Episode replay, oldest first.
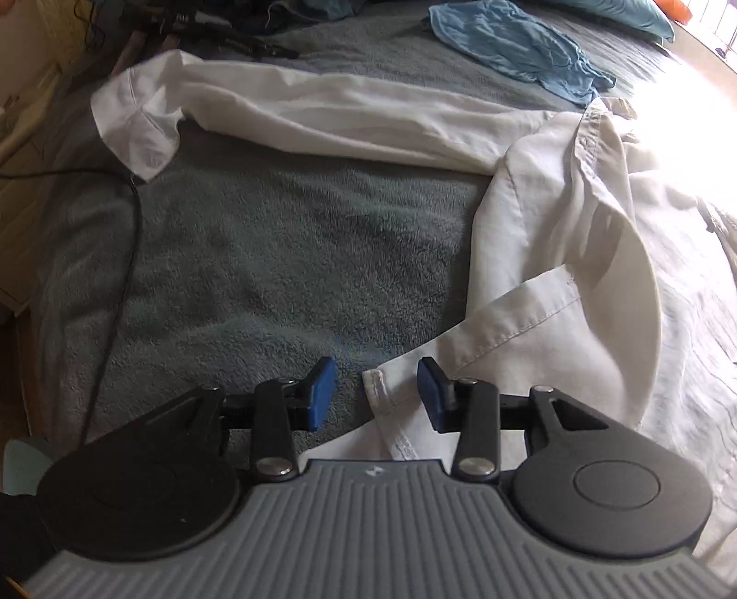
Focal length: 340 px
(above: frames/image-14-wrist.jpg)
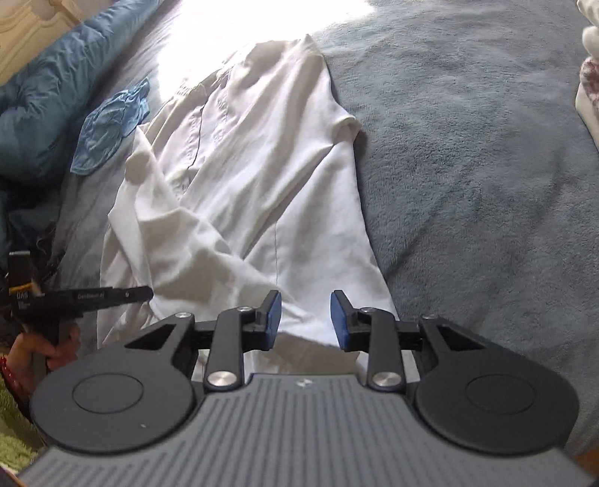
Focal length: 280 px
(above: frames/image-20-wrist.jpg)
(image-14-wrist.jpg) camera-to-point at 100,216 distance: 223 millimeters
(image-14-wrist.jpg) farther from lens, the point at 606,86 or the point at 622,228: the point at 606,86
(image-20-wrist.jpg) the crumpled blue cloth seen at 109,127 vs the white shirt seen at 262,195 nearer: the white shirt
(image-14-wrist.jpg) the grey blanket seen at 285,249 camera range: 208 millimeters
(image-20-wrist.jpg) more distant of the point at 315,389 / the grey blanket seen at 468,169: the grey blanket seen at 468,169
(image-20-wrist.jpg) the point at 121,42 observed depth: 593 millimeters
